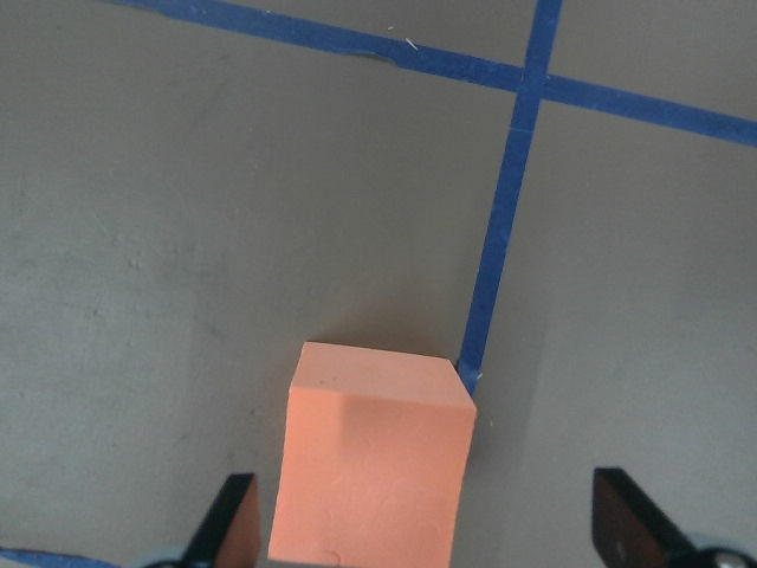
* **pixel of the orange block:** x=373, y=456
